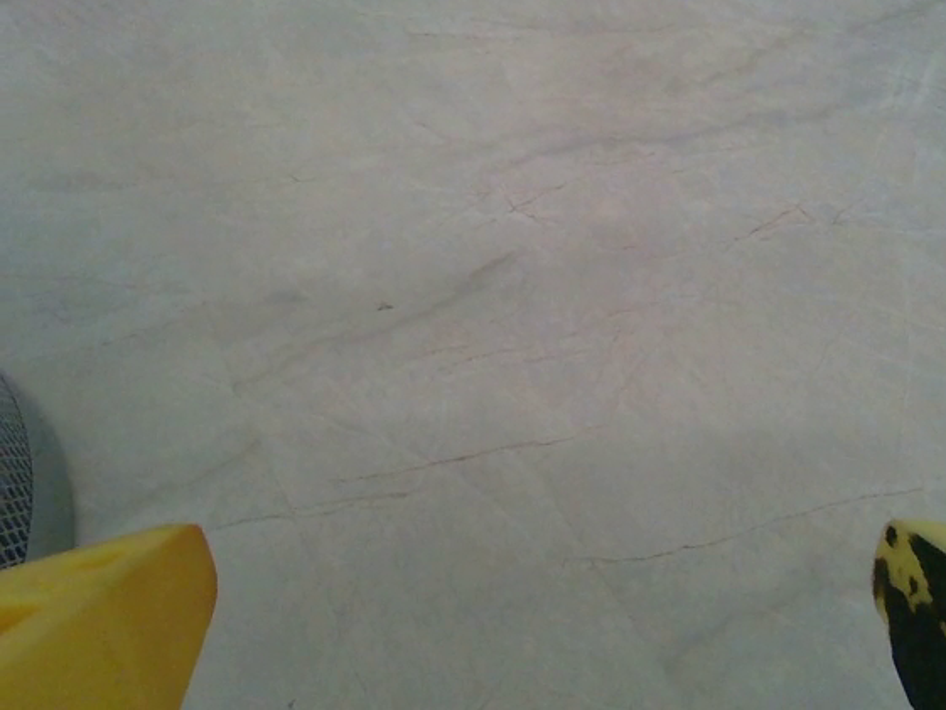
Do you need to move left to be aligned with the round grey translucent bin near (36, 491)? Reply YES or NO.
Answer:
YES
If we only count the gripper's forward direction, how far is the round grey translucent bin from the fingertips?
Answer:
Roughly 0.058 m ahead of the tips.
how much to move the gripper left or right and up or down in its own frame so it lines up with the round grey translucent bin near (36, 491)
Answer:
It's 0.126 m left and 0.041 m down in the gripper's frame.
